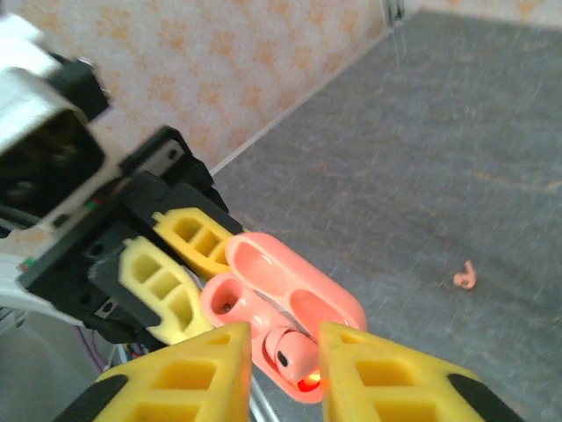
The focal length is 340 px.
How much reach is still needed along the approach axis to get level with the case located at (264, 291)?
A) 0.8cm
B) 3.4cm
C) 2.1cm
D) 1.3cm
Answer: B
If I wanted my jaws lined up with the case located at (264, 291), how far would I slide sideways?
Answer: left 0.8cm
